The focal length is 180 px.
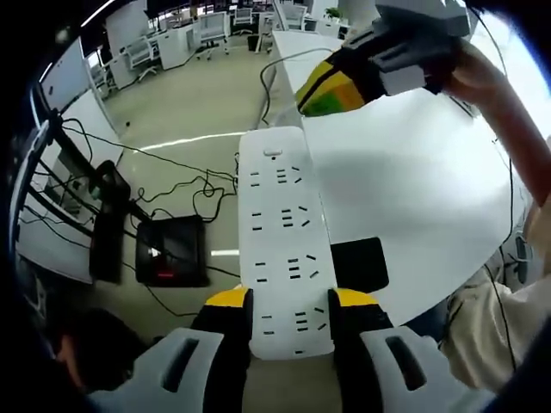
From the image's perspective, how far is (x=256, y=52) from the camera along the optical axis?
2250mm

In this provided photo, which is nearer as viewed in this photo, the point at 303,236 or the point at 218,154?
the point at 303,236

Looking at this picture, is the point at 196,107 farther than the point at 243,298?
Yes

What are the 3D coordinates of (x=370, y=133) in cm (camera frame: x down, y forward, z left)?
(-11.0, 23.8, -12.6)

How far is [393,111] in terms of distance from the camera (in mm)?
292

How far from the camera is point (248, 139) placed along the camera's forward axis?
0.19 m

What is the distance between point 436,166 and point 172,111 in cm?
198.1

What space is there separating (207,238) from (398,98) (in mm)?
998

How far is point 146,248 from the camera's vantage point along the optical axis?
2.413 ft

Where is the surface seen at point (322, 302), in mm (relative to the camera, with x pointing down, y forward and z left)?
(71, 118, -26)

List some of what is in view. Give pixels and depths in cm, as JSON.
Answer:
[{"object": "power strip", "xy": [284, 232], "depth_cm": 14.3}, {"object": "desk", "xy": [413, 181], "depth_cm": 20.8}, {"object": "switch", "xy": [274, 153], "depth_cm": 17.8}]

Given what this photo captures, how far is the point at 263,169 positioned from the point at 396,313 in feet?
0.64

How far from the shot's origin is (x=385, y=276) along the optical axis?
142 millimetres

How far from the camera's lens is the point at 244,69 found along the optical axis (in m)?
1.83

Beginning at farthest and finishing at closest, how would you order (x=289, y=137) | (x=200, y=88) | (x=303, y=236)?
(x=200, y=88) > (x=289, y=137) > (x=303, y=236)

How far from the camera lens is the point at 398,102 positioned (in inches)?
12.66

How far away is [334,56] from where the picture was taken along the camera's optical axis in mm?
105

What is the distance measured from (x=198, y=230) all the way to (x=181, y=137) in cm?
85.1
